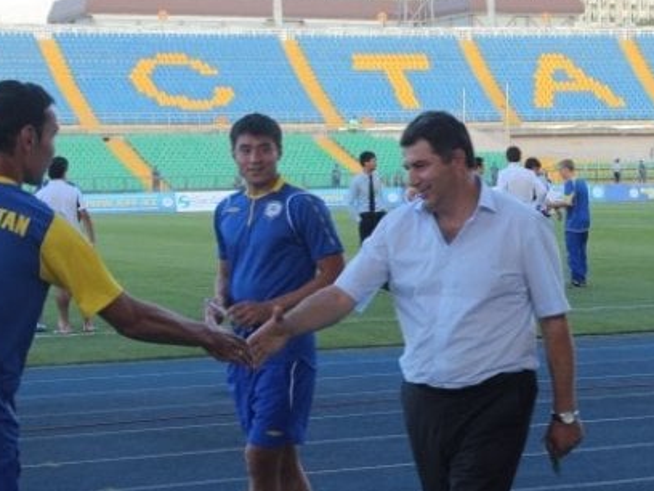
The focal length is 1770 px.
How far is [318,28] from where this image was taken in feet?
252

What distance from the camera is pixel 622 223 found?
1575 inches

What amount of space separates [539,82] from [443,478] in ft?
224

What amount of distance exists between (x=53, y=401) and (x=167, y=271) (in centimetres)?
1337

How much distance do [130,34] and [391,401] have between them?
6195 cm

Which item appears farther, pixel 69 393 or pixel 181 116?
pixel 181 116

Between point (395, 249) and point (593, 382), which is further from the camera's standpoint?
point (593, 382)

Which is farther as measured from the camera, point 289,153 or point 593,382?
point 289,153

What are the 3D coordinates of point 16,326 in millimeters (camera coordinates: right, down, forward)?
(-838, 219, 4839)

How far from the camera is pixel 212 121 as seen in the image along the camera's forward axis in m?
67.5

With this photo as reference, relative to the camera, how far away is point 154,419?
11931 mm

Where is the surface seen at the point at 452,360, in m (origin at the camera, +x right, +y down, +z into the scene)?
(0.39, 0.36, 5.52)

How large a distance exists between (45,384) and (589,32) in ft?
215

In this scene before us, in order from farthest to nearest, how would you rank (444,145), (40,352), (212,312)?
(40,352)
(212,312)
(444,145)

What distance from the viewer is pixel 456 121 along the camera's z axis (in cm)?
557

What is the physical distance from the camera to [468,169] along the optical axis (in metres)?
5.61

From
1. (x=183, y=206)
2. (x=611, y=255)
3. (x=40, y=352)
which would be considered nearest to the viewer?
(x=40, y=352)

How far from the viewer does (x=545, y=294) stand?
557cm

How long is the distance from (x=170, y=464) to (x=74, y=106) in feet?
189

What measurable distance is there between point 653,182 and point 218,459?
172 feet

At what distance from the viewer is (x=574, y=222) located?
891 inches

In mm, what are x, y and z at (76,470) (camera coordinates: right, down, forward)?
(-1392, 1251, 9915)

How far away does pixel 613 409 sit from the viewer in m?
11.9
